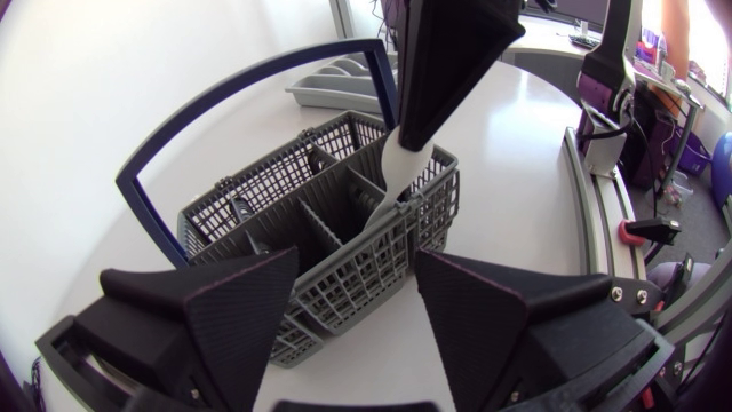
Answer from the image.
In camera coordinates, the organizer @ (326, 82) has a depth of 0.626m.
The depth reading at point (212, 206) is 0.228m.
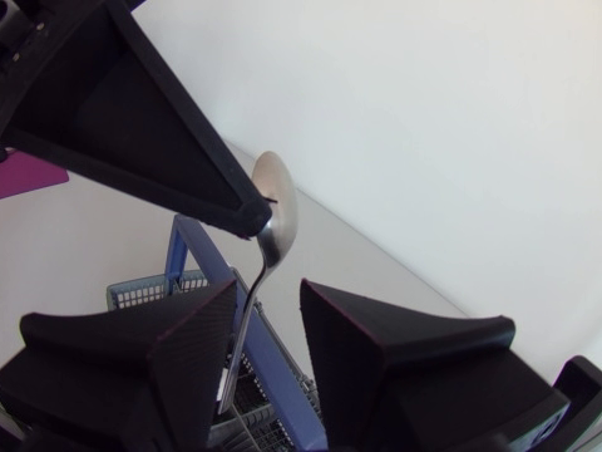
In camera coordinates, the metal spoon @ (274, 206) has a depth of 0.090m.
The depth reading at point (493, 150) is 0.506m.
